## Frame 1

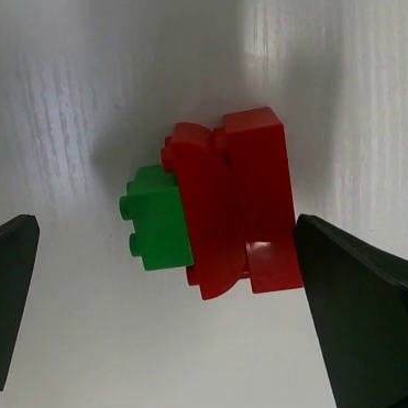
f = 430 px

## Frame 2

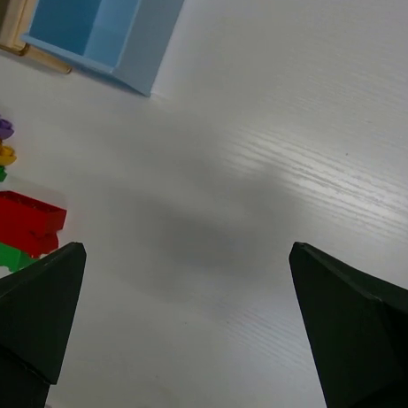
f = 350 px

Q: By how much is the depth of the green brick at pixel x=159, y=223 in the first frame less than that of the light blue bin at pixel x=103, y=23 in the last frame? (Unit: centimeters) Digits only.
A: 14.2
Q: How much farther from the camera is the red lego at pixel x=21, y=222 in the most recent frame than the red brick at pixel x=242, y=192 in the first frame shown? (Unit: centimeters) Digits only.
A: 14.6
